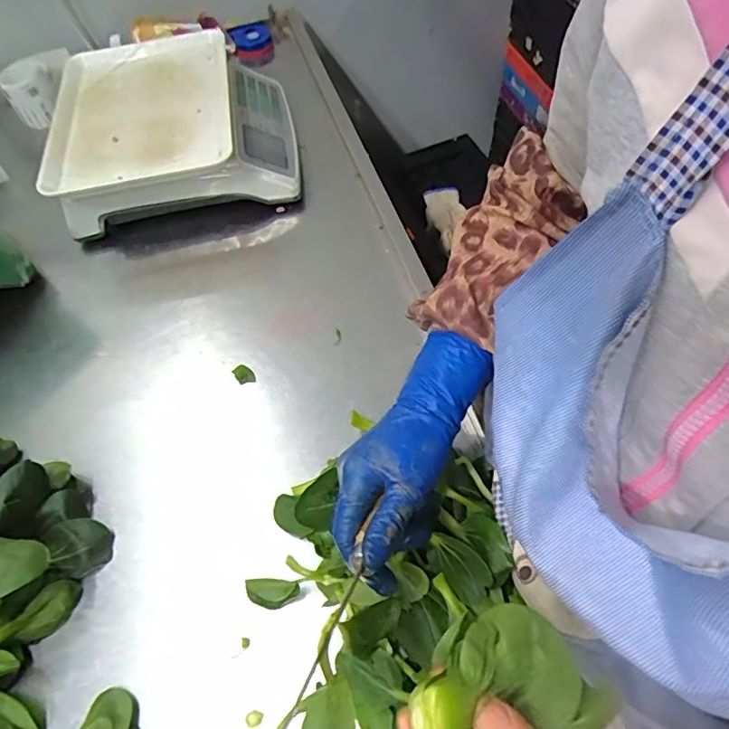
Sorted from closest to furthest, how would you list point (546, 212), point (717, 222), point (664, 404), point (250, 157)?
point (717, 222), point (664, 404), point (546, 212), point (250, 157)

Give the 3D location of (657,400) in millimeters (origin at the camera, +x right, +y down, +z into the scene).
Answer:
(119, 15, 212)

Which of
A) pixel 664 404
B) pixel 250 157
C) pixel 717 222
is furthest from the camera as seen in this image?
pixel 250 157

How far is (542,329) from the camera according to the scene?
25.4cm

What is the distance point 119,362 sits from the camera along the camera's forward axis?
0.54 metres

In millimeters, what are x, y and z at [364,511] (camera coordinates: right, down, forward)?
(0, 92, 324)

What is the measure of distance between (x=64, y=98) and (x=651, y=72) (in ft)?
2.19

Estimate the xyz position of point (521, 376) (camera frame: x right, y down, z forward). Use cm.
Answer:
(8.2, 0.6, 27.2)

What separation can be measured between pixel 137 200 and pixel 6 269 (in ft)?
0.51

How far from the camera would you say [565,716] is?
0.22m

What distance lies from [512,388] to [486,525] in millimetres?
128

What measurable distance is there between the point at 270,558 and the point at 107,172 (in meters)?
0.43

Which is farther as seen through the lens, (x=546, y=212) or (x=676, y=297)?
(x=546, y=212)

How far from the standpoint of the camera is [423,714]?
209mm

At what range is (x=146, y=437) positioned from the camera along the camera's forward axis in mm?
497

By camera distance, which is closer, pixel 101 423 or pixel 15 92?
pixel 101 423

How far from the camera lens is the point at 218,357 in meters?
0.53

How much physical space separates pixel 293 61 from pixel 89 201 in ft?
1.37

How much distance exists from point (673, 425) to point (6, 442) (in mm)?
530

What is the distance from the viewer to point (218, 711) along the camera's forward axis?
37.3cm

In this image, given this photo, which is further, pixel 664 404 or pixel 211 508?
pixel 211 508

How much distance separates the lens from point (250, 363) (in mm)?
524

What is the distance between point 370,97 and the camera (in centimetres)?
94.6
